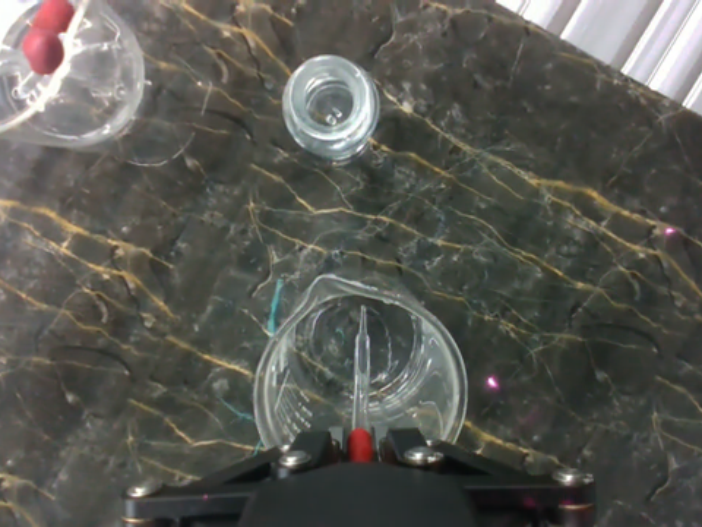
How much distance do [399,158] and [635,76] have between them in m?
0.137

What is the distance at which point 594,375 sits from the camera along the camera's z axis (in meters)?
0.375

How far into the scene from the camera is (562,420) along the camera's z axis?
0.377 metres

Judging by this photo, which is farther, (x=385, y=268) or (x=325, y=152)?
(x=385, y=268)

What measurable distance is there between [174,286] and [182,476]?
0.354 feet

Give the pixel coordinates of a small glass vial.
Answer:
[331, 107]

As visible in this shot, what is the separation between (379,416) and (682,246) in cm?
19.5

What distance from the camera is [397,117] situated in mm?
361

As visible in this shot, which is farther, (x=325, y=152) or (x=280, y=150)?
(x=280, y=150)

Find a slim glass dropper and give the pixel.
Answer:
(361, 365)

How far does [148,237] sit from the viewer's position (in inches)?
14.45

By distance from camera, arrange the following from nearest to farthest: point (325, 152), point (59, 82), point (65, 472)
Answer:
point (325, 152) < point (59, 82) < point (65, 472)

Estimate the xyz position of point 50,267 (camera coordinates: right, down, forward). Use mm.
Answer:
(-164, 2, 368)

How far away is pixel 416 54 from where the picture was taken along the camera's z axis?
14.07 inches

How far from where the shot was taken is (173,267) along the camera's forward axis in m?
0.368

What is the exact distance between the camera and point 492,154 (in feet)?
1.189

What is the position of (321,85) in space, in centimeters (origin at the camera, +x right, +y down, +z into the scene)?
(-1.6, -9.4, 34.8)

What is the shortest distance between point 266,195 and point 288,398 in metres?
0.115

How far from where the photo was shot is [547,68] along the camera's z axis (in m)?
0.358
